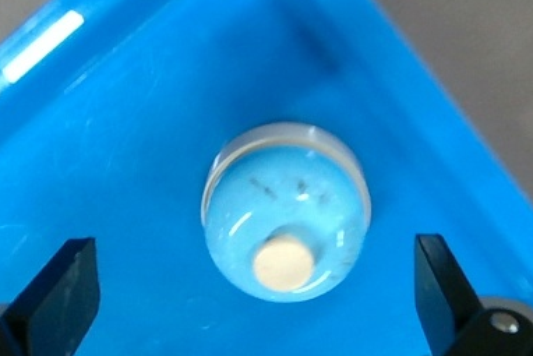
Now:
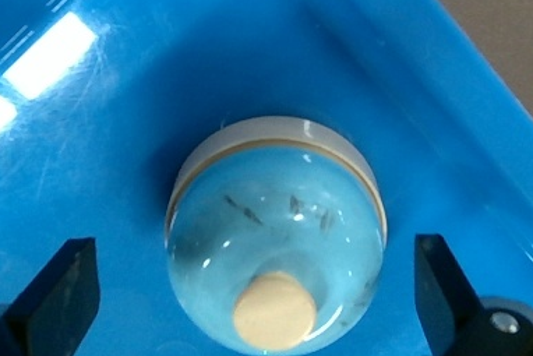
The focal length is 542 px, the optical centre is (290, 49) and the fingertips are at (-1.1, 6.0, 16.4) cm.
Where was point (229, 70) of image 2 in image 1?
[255, 86]
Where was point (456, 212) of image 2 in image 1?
[425, 202]
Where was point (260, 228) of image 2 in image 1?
[275, 203]
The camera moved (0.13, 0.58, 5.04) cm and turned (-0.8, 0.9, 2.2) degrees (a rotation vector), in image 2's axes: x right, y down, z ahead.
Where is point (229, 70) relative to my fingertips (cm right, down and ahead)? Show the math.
In image 1: (255, 86)
Lens distortion: small
Corrected for the turn = (255, 86) rotated by (0.8, -0.9, -2.2) degrees = (248, 80)
Parallax in x = 248 - 229 = 19 px
Pixels from centre = 248 - 290 = -42 px
Depth = (focal length · move right - pixels from centre · move ahead) / parallax = (542 · 0.13 - (-42) · 5.04) / 19 = (70.46 - (-211.68)) / 19 = 282.14 / 19 = 14.8 cm
Right of the camera = (x - centre x) · depth / focal length = (229 - 290) · 14.8 / 542 = -1.7 cm
Down from the camera = (y - centre y) · depth / focal length = (70 - 49) · 14.8 / 542 = 0.6 cm
From the fingertips = (right, down, depth) - fingertips = (-1.7, 0.6, 14.8) - (-1.1, 6.0, 16.4) = (-0.6, -5.4, -1.6) cm
Is that point where the fingertips would close? no
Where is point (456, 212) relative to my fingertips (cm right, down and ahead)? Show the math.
In image 1: (425, 202)
Lens distortion: small
Corrected for the turn = (425, 202) rotated by (0.8, -0.9, -2.2) degrees = (421, 188)
Parallax in x = 421 - 456 = -35 px
Pixels from centre = 421 - 290 = 131 px
Depth = (focal length · move right - pixels from centre · move ahead) / parallax = (542 · 0.13 - 131 · 5.04) / (-35) = (70.46 - 660.24) / (-35) = -589.78 / (-35) = 16.9 cm
Right of the camera = (x - centre x) · depth / focal length = (456 - 290) · 16.9 / 542 = 5.2 cm
Down from the camera = (y - centre y) · depth / focal length = (212 - 49) · 16.9 / 542 = 5.1 cm
From the fingertips = (right, down, depth) - fingertips = (5.2, 5.1, 16.9) - (-1.1, 6.0, 16.4) = (6.3, -0.9, 0.5) cm
Is that point where the fingertips would close? no
